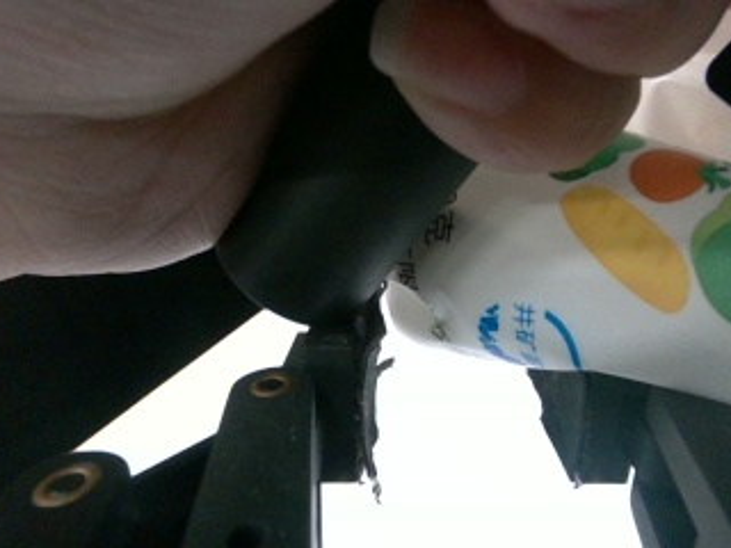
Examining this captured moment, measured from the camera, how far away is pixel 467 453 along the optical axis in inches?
10.58

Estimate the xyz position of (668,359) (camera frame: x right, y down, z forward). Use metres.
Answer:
(0.043, 0.012, 0.066)

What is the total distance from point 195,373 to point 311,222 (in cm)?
41.6

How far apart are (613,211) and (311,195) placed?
0.047m

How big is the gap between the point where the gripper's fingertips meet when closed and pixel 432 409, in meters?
0.214

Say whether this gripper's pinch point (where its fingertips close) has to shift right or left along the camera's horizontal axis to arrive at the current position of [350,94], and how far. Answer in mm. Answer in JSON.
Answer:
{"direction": "left", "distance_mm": 21}

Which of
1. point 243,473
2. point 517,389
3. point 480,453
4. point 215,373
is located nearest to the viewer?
point 243,473

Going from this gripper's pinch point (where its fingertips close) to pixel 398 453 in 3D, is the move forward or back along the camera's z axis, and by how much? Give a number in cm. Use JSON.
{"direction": "forward", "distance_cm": 17.3}

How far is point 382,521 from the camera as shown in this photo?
24.4 centimetres

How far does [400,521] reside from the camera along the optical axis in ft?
0.791

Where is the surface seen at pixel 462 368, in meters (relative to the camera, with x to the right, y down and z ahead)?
(0.067, 0.065, 0.338)

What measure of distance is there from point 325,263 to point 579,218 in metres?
0.045

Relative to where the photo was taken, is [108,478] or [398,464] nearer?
[108,478]

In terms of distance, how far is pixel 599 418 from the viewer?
7.6 cm

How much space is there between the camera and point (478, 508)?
23.9cm

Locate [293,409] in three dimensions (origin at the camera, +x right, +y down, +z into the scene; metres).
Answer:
(-0.010, 0.019, 0.069)

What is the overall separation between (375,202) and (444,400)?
0.826ft

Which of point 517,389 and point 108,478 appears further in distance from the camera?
point 517,389

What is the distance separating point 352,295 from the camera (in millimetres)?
81

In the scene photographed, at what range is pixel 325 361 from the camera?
0.080 metres

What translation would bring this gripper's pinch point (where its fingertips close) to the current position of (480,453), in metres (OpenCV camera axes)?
(0.044, 0.092, 0.155)

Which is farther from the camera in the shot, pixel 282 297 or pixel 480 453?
pixel 480 453

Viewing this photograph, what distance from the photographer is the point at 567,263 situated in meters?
0.070

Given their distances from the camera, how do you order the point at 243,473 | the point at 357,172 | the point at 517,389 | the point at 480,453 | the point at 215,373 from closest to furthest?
1. the point at 243,473
2. the point at 357,172
3. the point at 480,453
4. the point at 517,389
5. the point at 215,373

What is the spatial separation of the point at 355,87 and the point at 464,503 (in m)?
0.226

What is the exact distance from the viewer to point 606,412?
2.96 inches
